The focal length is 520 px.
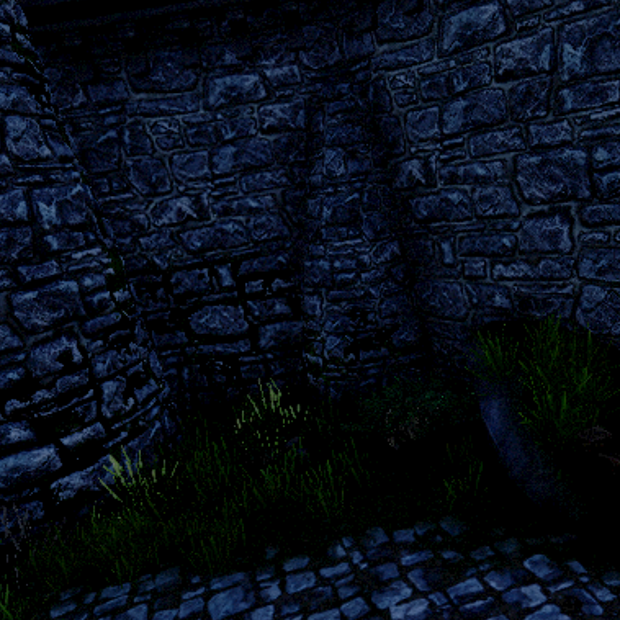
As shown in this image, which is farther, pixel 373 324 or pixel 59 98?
pixel 59 98

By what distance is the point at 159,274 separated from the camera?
11.3 meters

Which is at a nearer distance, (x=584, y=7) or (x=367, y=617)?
(x=367, y=617)

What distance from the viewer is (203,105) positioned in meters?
10.3

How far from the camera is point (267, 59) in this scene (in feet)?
32.7

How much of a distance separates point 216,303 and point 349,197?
373 centimetres

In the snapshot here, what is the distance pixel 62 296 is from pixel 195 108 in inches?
177

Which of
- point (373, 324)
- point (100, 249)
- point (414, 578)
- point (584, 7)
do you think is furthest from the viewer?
point (373, 324)

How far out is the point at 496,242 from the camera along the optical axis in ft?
27.9

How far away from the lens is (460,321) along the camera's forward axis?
9567 mm

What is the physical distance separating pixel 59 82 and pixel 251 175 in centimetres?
396

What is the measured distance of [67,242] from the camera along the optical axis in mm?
8332

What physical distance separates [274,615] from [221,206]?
7.50 metres

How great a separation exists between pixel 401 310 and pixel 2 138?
269 inches

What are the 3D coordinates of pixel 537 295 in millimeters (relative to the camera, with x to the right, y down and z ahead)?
(3753, -259, 8230)

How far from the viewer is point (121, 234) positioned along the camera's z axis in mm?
11100

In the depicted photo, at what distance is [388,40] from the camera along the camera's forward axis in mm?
8919

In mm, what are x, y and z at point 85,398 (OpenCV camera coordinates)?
(-3371, 1321, 8504)

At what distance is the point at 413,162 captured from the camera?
9304 millimetres

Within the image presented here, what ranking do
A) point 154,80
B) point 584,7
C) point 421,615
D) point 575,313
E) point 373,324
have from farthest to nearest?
point 154,80 → point 373,324 → point 575,313 → point 584,7 → point 421,615

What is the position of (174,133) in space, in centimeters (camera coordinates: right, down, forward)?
(-261, -350, 1048)

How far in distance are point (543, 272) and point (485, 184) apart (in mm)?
1743

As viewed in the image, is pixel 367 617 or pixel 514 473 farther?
pixel 514 473
